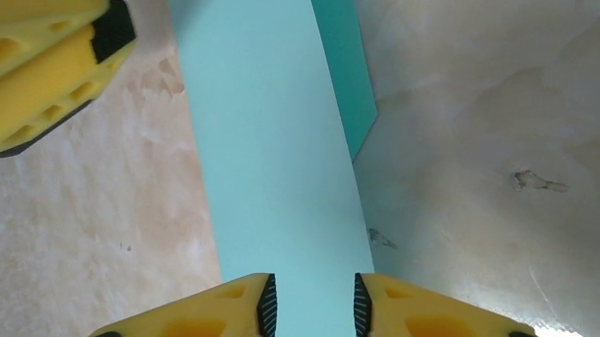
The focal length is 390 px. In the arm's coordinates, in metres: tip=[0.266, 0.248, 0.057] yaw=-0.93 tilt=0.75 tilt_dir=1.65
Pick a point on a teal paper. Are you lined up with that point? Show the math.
Teal paper: at (277, 168)
Spot straight below the gripper: (403, 239)
Gap right in the picture ≈ -0.043 m
Gap up in the picture ≈ 0.023 m
Picture right, in the arm's axes = (cos(yaw), sin(yaw)) = (cos(-0.93), sin(-0.93)) = (0.598, -0.802)
Picture up, in the arm's axes = (-sin(yaw), cos(yaw)) = (0.802, 0.598)
Move = gap right · picture right + gap up · picture up = -0.043 · (0.598, -0.802) + 0.023 · (0.802, 0.598) = (-0.007, 0.048) m
Target = tip + move = (0.266, 0.248) + (-0.007, 0.048) = (0.259, 0.296) m
Distance to move = √((-0.007)² + 0.048²) = 0.049 m
Lined up (within 0.02 m)? 0.049 ≥ 0.02, so no
